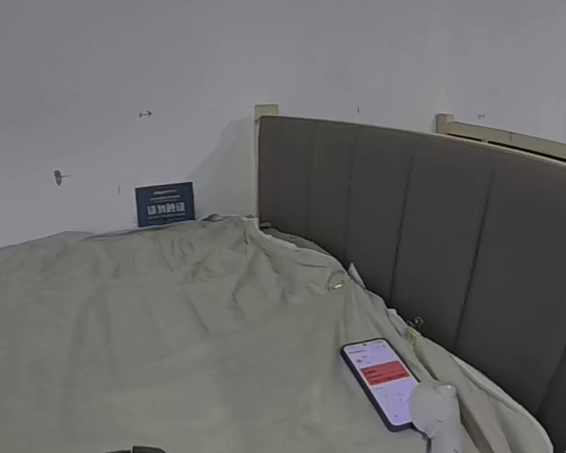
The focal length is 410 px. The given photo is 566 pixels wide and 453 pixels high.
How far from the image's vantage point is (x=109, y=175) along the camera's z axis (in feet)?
3.668

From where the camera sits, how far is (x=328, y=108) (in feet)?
4.578

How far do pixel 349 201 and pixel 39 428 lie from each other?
64.9cm

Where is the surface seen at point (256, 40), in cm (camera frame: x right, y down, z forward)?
(-4.9, -57.3, 122.3)

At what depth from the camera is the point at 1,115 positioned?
928 mm

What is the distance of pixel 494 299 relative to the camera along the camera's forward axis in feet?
1.649

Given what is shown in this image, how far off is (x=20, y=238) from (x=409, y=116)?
144.3 centimetres

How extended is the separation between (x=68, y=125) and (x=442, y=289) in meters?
1.001

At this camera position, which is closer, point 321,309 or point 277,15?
point 321,309

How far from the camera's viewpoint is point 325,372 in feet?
1.795

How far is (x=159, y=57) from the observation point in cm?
110.1

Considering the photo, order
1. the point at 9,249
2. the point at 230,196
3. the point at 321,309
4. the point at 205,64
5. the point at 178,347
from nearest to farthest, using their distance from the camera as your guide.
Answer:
the point at 178,347 < the point at 321,309 < the point at 9,249 < the point at 205,64 < the point at 230,196

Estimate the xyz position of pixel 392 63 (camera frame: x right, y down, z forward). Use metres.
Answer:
(0.438, -0.593, 1.480)

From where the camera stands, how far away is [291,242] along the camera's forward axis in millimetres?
942

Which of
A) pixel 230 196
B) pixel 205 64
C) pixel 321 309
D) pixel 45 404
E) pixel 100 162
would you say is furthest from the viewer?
pixel 230 196

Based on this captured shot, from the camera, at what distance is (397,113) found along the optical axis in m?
1.538

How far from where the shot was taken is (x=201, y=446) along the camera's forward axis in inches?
16.12

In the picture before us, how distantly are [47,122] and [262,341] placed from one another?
0.863 m

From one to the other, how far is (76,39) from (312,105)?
76.4 cm

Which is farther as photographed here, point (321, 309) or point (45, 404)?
point (321, 309)

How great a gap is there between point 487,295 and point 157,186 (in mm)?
958

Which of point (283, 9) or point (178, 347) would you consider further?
point (283, 9)

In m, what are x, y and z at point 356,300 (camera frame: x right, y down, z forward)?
(0.128, 0.120, 0.701)
